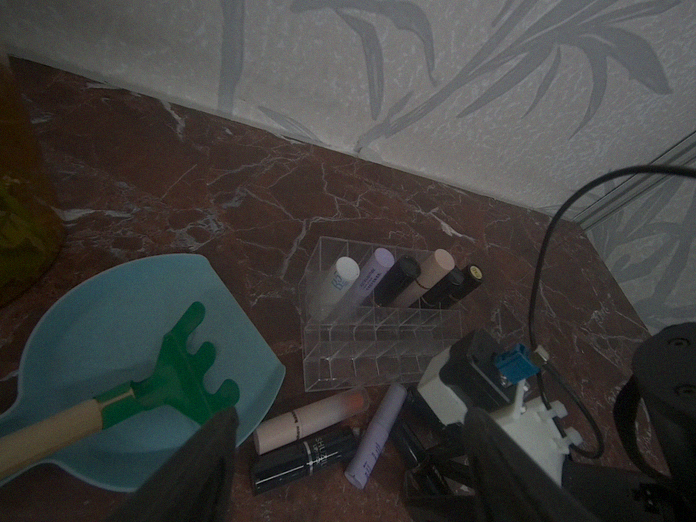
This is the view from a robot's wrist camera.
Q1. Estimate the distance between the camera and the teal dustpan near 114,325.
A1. 0.209 metres

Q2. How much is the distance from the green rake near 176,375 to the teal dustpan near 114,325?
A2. 0.059 metres

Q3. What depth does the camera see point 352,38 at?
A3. 0.360 metres

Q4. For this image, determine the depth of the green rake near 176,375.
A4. 0.199 metres

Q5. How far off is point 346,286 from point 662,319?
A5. 0.742 metres

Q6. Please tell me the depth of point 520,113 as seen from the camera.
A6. 0.479 metres

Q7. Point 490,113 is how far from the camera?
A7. 0.469 metres

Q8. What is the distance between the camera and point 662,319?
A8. 0.587 metres

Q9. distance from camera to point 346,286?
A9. 0.215 metres

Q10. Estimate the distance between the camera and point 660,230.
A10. 0.604 metres

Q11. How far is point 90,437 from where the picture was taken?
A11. 0.173 metres

